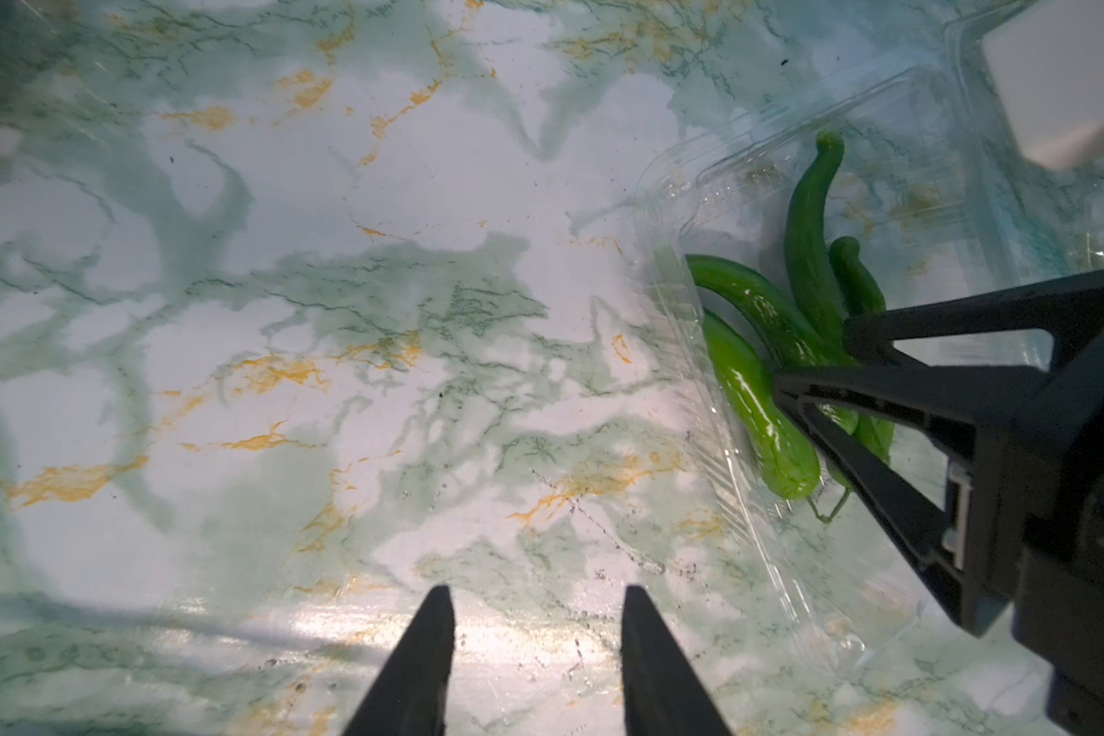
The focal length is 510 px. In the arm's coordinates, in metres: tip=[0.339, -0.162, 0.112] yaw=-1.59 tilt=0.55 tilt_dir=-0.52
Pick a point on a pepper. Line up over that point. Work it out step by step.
Pepper: at (787, 456)
Spot straight below the gripper: (451, 474)
Offset right in the picture: about 0.129 m
Offset up in the picture: about 0.003 m
Picture right, in the arm's axes = (cos(yaw), sin(yaw)) = (cos(-1.59), sin(-1.59)) = (-0.019, -1.000)
Picture up, in the arm's axes = (-sin(yaw), cos(yaw)) = (1.000, -0.019)
Move = offset right * picture right + offset up * picture up = 0.129 * (-0.019, -1.000) + 0.003 * (1.000, -0.019) = (0.001, -0.129) m
Goal = tip + move = (0.339, -0.162) + (0.001, -0.129) = (0.340, -0.291) m
Length of the move = sqrt(0.001^2 + (-0.129)^2) = 0.129 m
Lined up to begin with (within 0.02 m)? 0.129 >= 0.02, so no
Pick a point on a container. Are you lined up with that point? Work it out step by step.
Container: at (908, 192)
Spot straight below the gripper: (451, 474)
Offset right in the picture: about 0.216 m
Offset up in the picture: about 0.111 m
Picture right, in the arm's axes = (cos(yaw), sin(yaw)) = (cos(-1.59), sin(-1.59)) = (-0.019, -1.000)
Picture up, in the arm's axes = (-sin(yaw), cos(yaw)) = (1.000, -0.019)
Move = offset right * picture right + offset up * picture up = 0.216 * (-0.019, -1.000) + 0.111 * (1.000, -0.019) = (0.107, -0.218) m
Goal = tip + move = (0.339, -0.162) + (0.107, -0.218) = (0.446, -0.380) m
Length of the move = sqrt(0.107^2 + (-0.218)^2) = 0.243 m
Lined up (within 0.02 m)? 0.243 >= 0.02, so no
